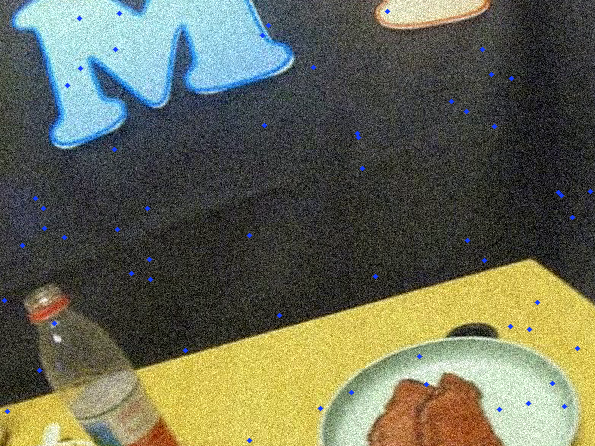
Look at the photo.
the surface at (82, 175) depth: 0.65 meters
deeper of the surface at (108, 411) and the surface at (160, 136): the surface at (160, 136)
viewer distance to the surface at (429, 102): 0.65 meters
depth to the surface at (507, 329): 0.46 meters
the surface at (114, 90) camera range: 0.64 meters
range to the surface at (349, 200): 0.67 meters
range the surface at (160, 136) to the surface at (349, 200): 0.28 meters
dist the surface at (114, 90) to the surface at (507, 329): 0.61 meters
